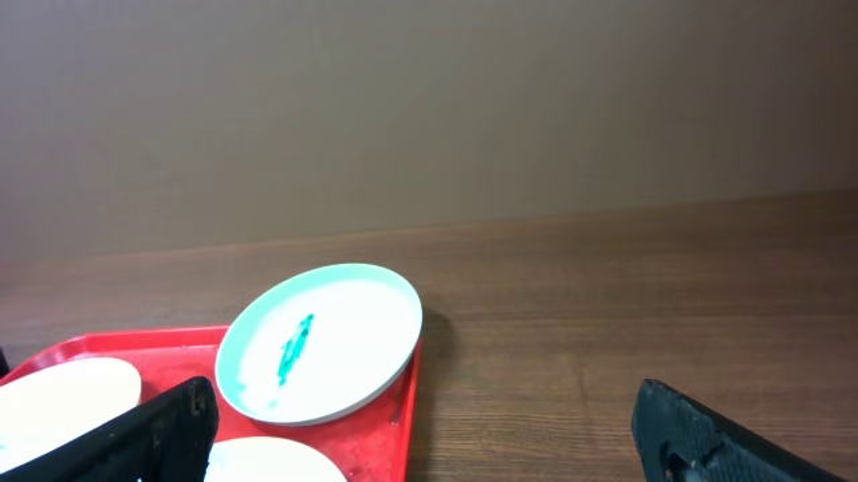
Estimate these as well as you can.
Q: Side offset from my fingertips to the tray at (381,445)?
A. right by 3.1 centimetres
B. left by 3.1 centimetres
A: B. left by 3.1 centimetres
Q: Along the direction of approach, how far does the tray at (381,445) lie ahead of the tips?
A. 21.5 centimetres
B. 14.3 centimetres
A: B. 14.3 centimetres
